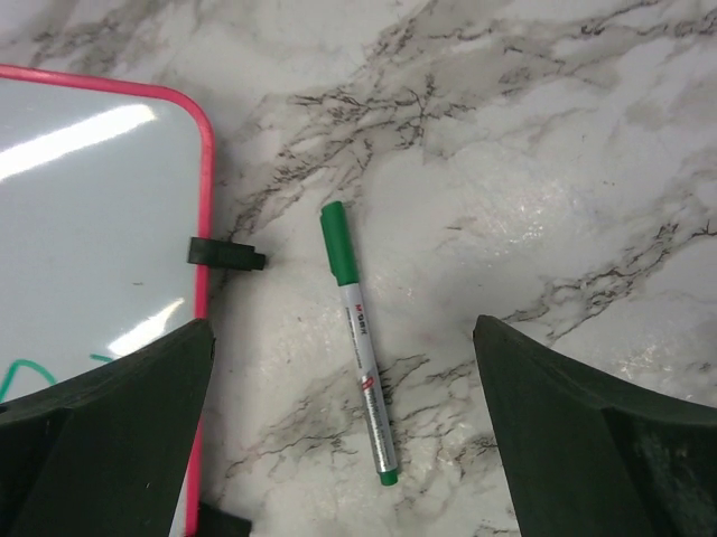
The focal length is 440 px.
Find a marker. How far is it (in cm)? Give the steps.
Position in the image: (342, 262)
Edge pixels: (329, 204), (391, 485)
Span in pixels = sqrt((391 - 329)^2 + (485 - 204)^2) = 288 px
True span: about 14.3 cm
Depth = focal length * true span / span in pixels = 440 * 14.3 / 288 = 21.8 cm
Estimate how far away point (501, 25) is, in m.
0.207
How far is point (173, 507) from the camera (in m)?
0.116
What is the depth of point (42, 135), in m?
0.197
